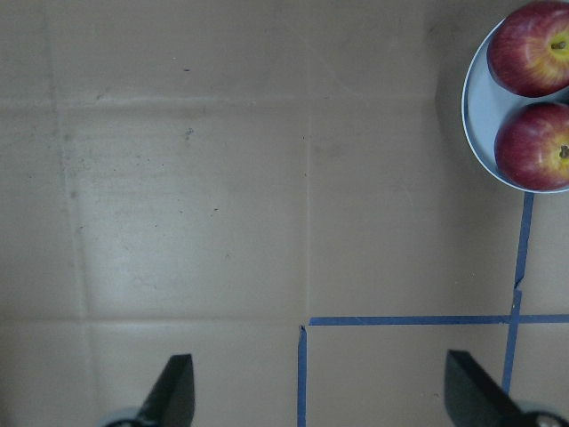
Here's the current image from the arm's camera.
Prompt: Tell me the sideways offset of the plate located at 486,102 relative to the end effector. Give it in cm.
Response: 18.3 centimetres right or so.

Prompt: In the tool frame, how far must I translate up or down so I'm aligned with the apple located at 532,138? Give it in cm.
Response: Go 10.0 centimetres up.

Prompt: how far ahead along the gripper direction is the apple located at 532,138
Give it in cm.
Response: The apple located at 532,138 is 20.9 centimetres ahead.

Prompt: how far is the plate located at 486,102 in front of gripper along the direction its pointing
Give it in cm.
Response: Still 26.1 centimetres.

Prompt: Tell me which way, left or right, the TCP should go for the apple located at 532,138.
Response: I'd say right.

